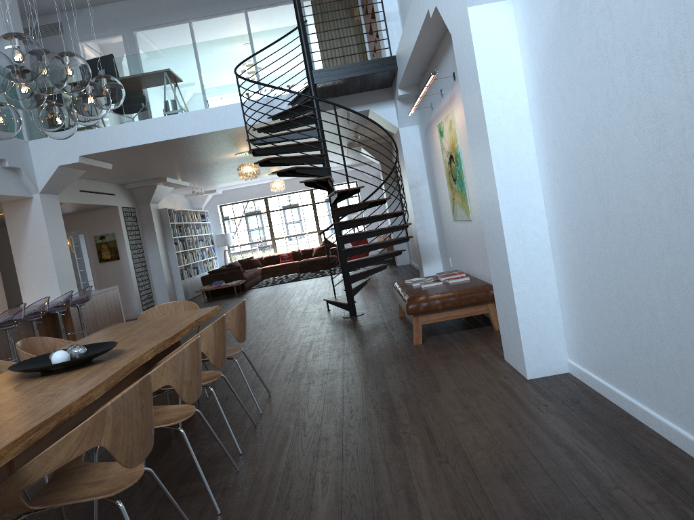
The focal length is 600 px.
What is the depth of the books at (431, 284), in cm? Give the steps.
Opposite edges: (420, 286), (441, 281)
Physical span ≈ 23.6 cm
Span in the image = √((441 − 420)² + (286 − 281)²) = 22 px
Distance from the camera = focal length × physical span / span in the image = 600 × 23.6 / 22 = 643.6 cm
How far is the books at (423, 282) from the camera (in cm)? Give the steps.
Opposite edges: (411, 283), (434, 279)
Physical span ≈ 25.9 cm
Span in the image = √((434 − 411)² + (283 − 279)²) = 23 px
Distance from the camera = focal length × physical span / span in the image = 600 × 25.9 / 23 = 675.7 cm
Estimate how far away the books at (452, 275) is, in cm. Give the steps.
Opposite edges: (437, 278), (465, 274)
Physical span ≈ 31.6 cm
Span in the image = √((465 − 437)² + (278 − 274)²) = 28 px
Distance from the camera = focal length × physical span / span in the image = 600 × 31.6 / 28 = 677.1 cm
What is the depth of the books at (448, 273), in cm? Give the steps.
Opposite edges: (436, 275), (462, 271)
Physical span ≈ 30.8 cm
Span in the image = √((462 − 436)² + (275 − 271)²) = 26 px
Distance from the camera = focal length × physical span / span in the image = 600 × 30.8 / 26 = 710.8 cm
